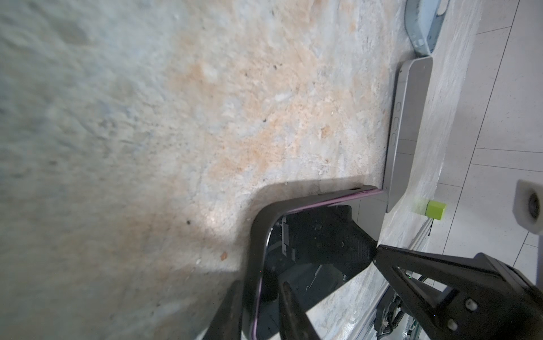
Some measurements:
How do point (147,171) and the dark phone case at (254,235) compare, which is closer to the camera? Tell me briefly.
Looks like point (147,171).

What's the camera depth reading for point (187,176)? Tell me briefly.
Somewhere near 68 millimetres.

So how far away from us is point (362,305) in this picture? Answer in a sentence.
That's 261 millimetres.

Point (175,172) — depth? Answer in a sentence.
It's roughly 65 millimetres from the lens.

